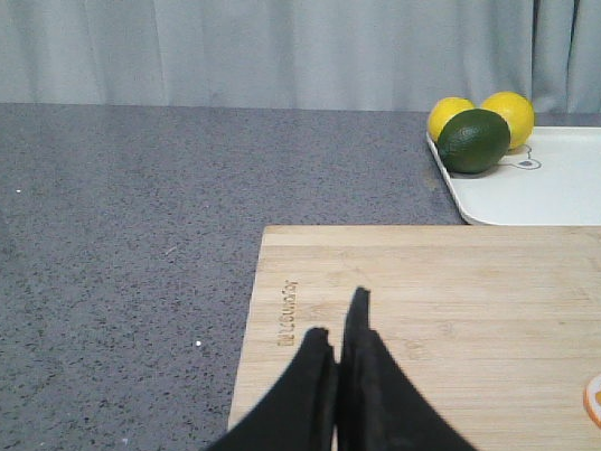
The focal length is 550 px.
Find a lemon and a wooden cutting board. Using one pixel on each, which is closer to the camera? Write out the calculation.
Lemon: at (509, 105), depth ≈ 63.0 cm
Wooden cutting board: at (499, 319), depth ≈ 36.1 cm
Depths: 36.1 < 63.0
Answer: wooden cutting board
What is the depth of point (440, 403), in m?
0.297
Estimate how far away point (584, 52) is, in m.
0.769
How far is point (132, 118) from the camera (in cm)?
74.6
